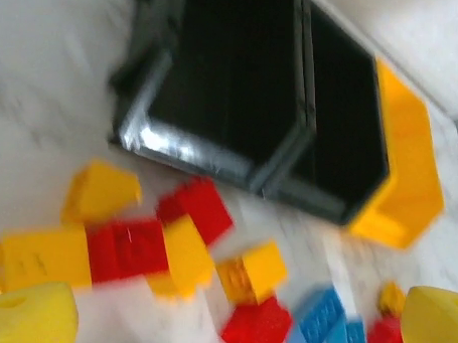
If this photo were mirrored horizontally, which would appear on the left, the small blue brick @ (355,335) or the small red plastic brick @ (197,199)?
the small blue brick
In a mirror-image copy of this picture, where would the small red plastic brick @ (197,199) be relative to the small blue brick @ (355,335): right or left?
right
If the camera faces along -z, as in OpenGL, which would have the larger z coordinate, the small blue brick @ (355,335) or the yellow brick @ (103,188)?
the yellow brick
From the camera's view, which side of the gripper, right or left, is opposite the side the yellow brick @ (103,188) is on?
right
